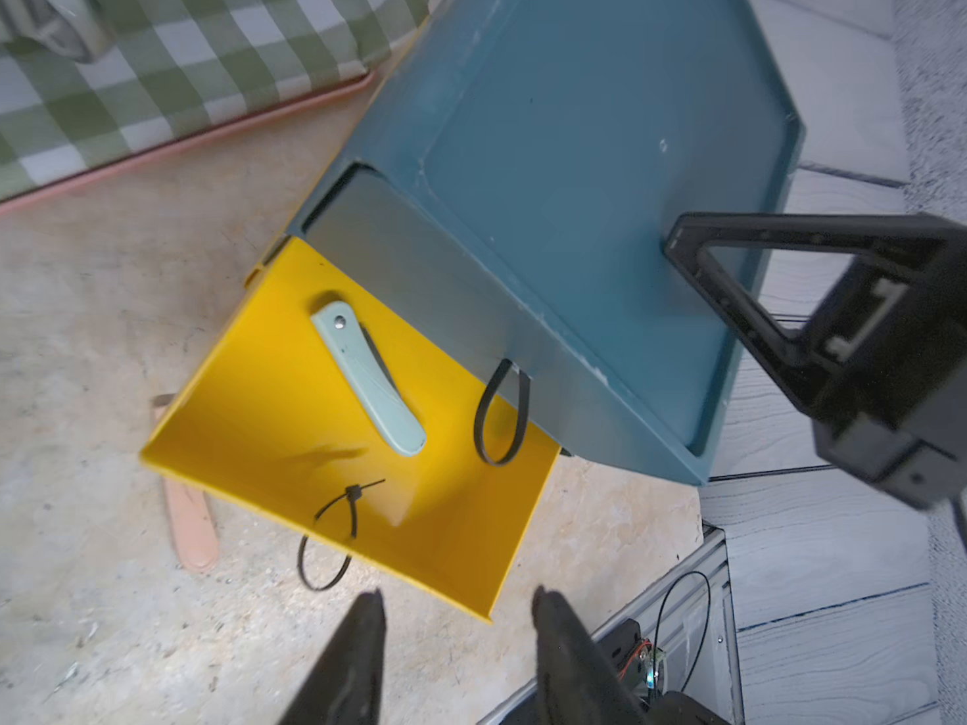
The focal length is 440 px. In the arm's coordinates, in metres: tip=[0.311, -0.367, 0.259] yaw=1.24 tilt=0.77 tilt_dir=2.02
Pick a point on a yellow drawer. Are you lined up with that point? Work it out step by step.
Yellow drawer: at (239, 434)
Where the gripper would land, going straight down: (268, 467)
Error right in the image ≈ -0.014 m
Error up in the image ≈ 0.016 m
Image right, in the arm's axes = (cos(yaw), sin(yaw)) = (cos(1.24), sin(1.24)) = (0.325, 0.946)
Image up, in the arm's axes = (-sin(yaw), cos(yaw)) = (-0.946, 0.325)
Move = error right · image right + error up · image up = -0.014 · (0.325, 0.946) + 0.016 · (-0.946, 0.325) = (-0.020, -0.008) m
Goal = tip + move = (0.311, -0.367) + (-0.020, -0.008) = (0.291, -0.375) m
Length of the move = √((-0.020)² + (-0.008)²) = 0.022 m
Lined up (within 0.02 m)? 0.022 ≥ 0.02, so no
